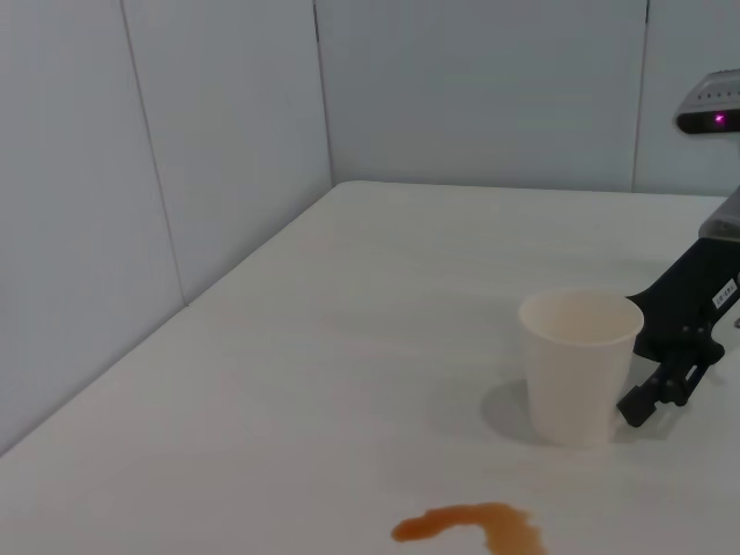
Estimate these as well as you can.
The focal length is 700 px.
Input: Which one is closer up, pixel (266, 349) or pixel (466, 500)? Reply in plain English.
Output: Closer: pixel (466, 500)
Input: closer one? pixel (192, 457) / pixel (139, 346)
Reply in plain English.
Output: Pixel (192, 457) is closest.
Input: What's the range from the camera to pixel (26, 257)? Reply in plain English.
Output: About 48.3 cm.
